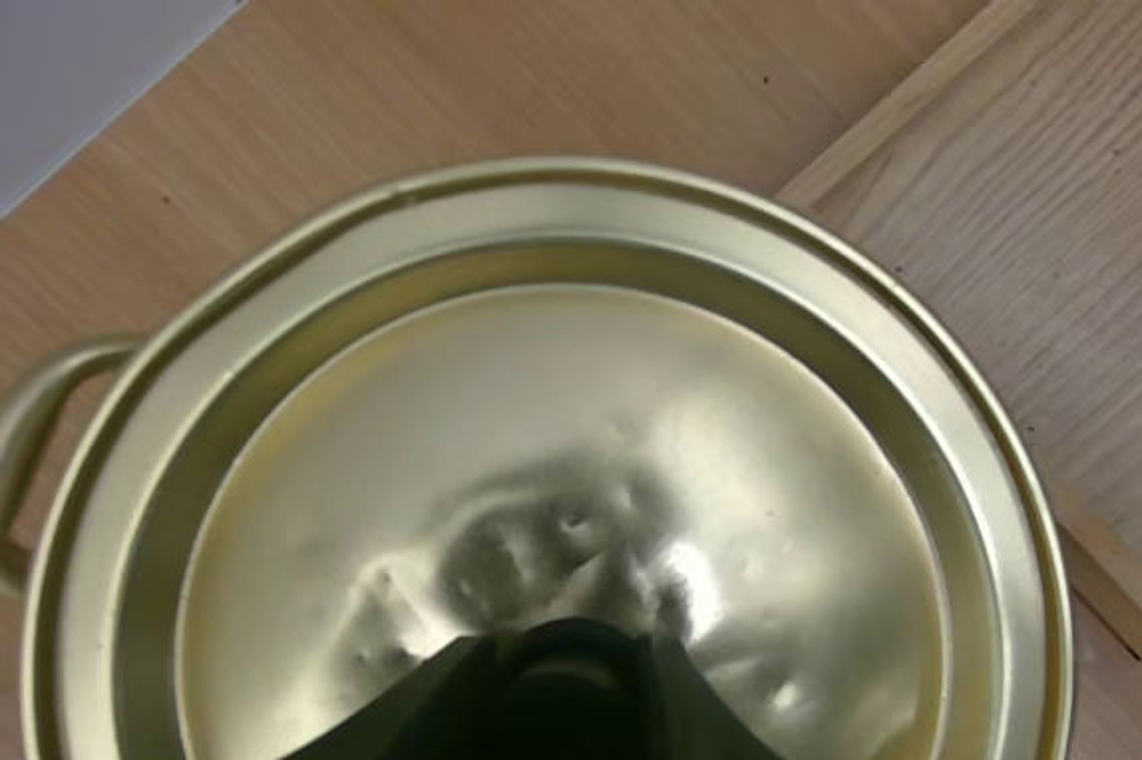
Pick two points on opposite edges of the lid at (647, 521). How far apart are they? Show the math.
Actual size ~ 16.7 cm
Edge pixels: (66, 481), (1054, 550)
Apparent size = sqrt((1054 - 66)**2 + (550 - 481)**2) = 990 px
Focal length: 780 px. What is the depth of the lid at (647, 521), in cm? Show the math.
Depth = focal length * actual size / apparent size = 780 * 16.7 / 990 = 13.2 cm
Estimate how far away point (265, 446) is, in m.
0.14
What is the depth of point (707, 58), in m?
0.22
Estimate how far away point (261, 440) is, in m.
0.14
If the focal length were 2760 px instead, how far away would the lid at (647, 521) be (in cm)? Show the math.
Depth = focal length * actual size / apparent size = 2760 * 16.7 / 990 = 46.6 cm
